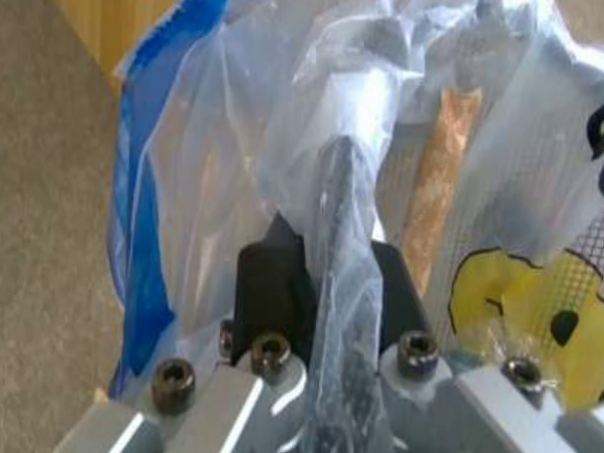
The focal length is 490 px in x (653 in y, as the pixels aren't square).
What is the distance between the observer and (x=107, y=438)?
0.075 metres

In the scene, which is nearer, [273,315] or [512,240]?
[273,315]

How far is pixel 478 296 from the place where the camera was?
24.1cm

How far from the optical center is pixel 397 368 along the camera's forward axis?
9.6 cm

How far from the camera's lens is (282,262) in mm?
117

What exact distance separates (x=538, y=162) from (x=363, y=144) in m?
0.122

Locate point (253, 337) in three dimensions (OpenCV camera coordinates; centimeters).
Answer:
(-1.1, 1.7, 10.2)

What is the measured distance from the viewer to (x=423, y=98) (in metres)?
0.166

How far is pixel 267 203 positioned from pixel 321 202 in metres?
0.020

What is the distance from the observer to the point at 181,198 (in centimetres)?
15.0

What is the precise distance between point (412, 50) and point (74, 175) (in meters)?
0.483

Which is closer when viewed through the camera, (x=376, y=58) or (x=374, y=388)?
(x=374, y=388)

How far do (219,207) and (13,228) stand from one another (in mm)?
434

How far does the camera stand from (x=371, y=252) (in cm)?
10.8

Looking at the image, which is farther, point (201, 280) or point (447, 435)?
point (201, 280)

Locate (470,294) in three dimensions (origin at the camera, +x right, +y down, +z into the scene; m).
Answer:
(0.081, 0.025, 0.241)

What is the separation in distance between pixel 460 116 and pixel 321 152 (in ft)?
0.259

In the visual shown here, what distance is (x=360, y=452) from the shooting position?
92 millimetres

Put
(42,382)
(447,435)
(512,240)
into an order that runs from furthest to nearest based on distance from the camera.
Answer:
(42,382)
(512,240)
(447,435)

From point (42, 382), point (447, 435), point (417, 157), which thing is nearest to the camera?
point (447, 435)

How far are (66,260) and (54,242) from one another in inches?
0.80

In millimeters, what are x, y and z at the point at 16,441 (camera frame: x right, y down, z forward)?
(-253, 143, 404)

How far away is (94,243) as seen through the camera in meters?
0.504
